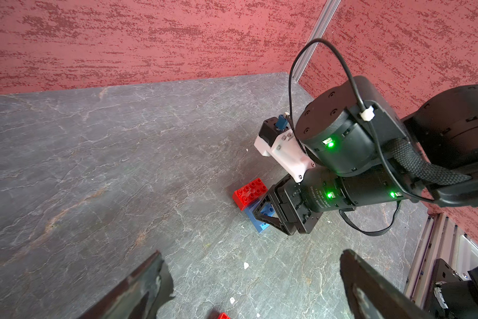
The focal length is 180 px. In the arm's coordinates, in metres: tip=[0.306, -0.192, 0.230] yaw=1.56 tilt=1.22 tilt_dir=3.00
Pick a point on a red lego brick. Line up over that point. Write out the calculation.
Red lego brick: pixel (254, 189)
Going straight down, the gripper lands at: (201, 301)
Gap right in the image ≈ 0.062 m
Gap up in the image ≈ 0.160 m
Image right, in the arm's axes = (cos(yaw), sin(yaw)) = (cos(1.56), sin(1.56)) = (0.011, 1.000)
Image up, in the arm's axes = (-sin(yaw), cos(yaw)) = (-1.000, 0.011)
Move = gap right · image right + gap up · image up = 0.062 · (0.011, 1.000) + 0.160 · (-1.000, 0.011) = (-0.159, 0.064) m
New position = tip + move = (0.306, -0.192) + (-0.159, 0.064) = (0.147, -0.128) m
Length of the move = √((-0.159)² + 0.064²) = 0.171 m
Lined up before moving (within 0.02 m)? 0.171 ≥ 0.02, so no
